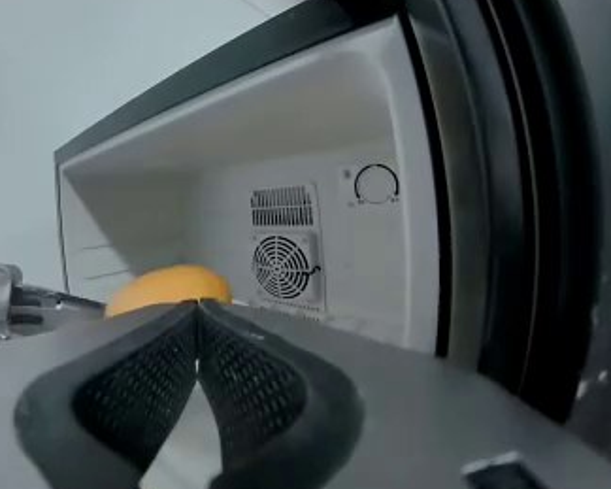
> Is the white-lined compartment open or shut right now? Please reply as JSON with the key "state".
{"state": "open"}
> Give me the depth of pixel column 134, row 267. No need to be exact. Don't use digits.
Thirty-five centimetres.
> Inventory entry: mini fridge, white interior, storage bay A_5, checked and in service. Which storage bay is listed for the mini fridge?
A_5
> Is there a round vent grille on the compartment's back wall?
Yes, there is
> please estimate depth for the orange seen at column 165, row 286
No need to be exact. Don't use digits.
Seventeen centimetres.
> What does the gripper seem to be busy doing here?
Moving a yellow-orange object at a fridge
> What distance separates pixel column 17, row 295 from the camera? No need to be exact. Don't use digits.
Thirteen centimetres.
